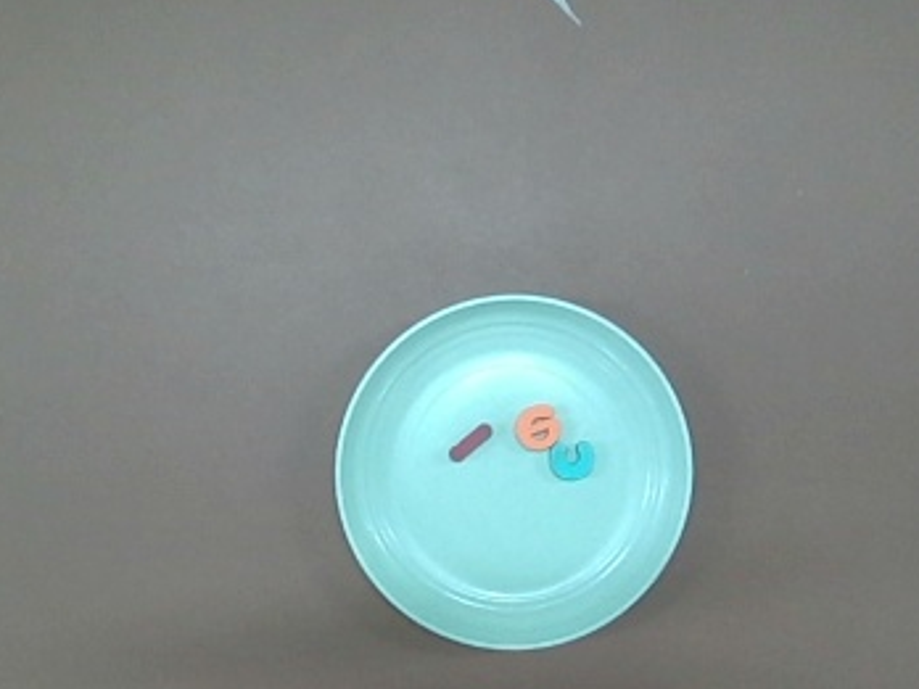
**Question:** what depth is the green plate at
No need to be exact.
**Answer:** Approximately 59 cm

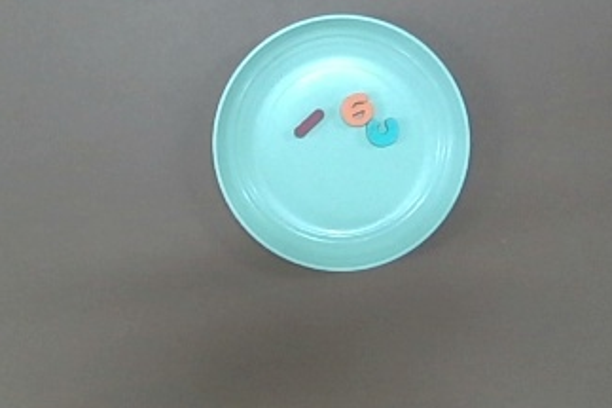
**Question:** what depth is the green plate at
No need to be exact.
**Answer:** Approximately 58 cm

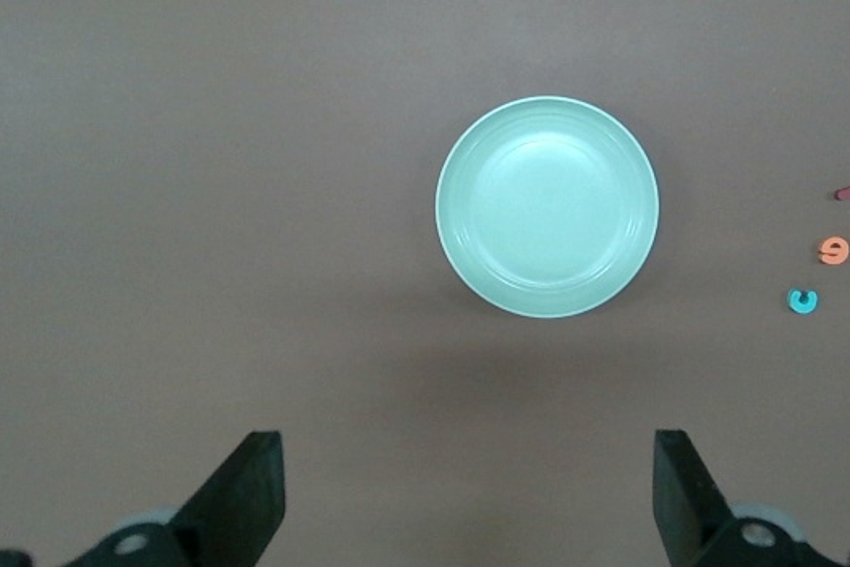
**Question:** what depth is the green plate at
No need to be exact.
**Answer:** Approximately 57 cm

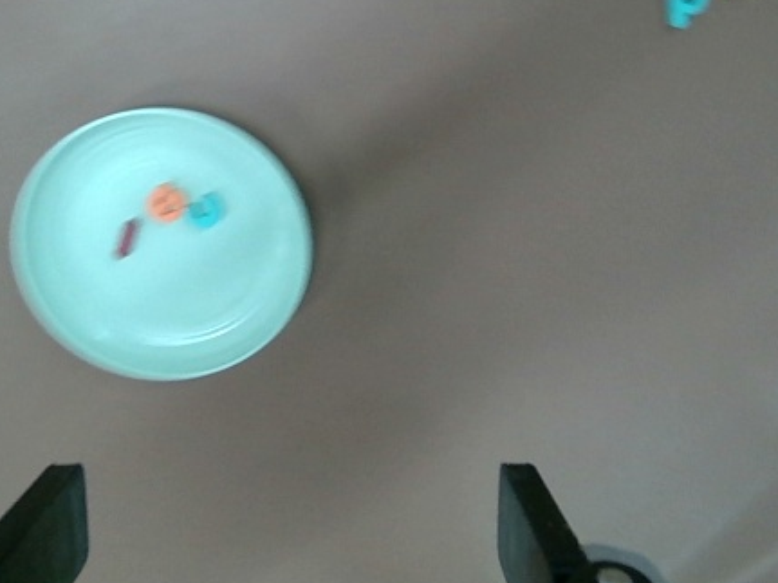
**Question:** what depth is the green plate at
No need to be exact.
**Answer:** Approximately 49 cm

